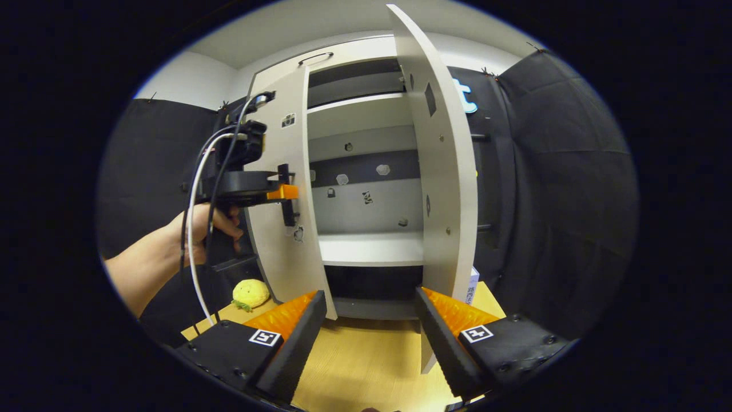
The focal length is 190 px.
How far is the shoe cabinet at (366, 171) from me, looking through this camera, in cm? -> About 58.1 centimeters.
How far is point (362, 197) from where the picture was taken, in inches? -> About 23.7 inches.
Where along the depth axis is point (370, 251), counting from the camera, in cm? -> About 46.2 centimeters.
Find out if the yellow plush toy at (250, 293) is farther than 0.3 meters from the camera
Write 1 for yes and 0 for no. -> 1
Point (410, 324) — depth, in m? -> About 0.472 meters.
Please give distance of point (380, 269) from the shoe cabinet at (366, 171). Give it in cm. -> About 40.2 centimeters.
